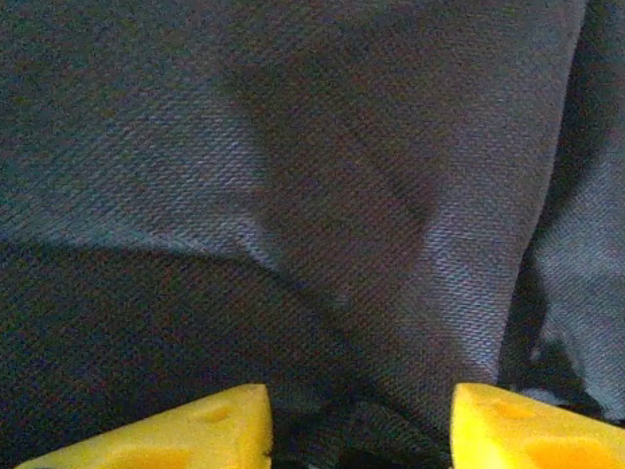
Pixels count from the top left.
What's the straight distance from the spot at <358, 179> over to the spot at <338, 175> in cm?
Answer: 0.5 centimeters
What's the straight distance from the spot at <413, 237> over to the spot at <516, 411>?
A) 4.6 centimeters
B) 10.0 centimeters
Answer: A) 4.6 centimeters
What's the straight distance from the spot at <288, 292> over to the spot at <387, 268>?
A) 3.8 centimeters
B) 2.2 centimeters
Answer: B) 2.2 centimeters
